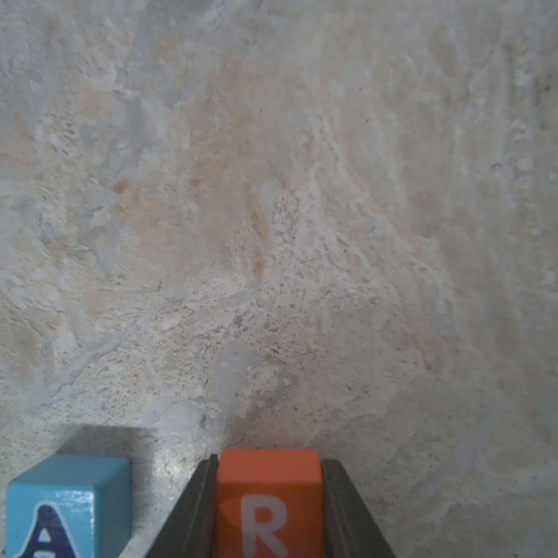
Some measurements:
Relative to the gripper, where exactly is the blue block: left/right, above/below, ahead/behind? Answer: Left by 59 millimeters / down by 3 millimeters / back by 5 millimeters.
